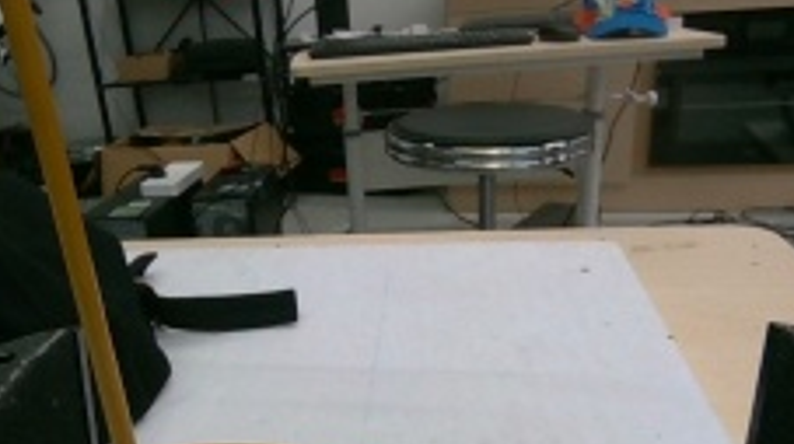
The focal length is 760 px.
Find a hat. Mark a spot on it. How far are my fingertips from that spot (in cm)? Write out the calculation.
Where the fingertips would meet: at (397, 390), depth ~ 11.2 cm
Hat: at (624, 12), depth ~ 142.0 cm
Forward = object depth - fingertip depth = 142.0 - 11.2 = 130.8 cm
Right of the fingertips ~ 53.2 cm
Down from the fingertips ~ -61.4 cm
Straight-line distance = sqrt(forward**2 + right**2 + down**2) = sqrt(130.8**2 + 53.2**2 + (-61.4)**2) = 154.0 cm
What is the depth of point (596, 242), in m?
0.42
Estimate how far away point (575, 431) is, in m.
0.26
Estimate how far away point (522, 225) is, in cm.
228.0
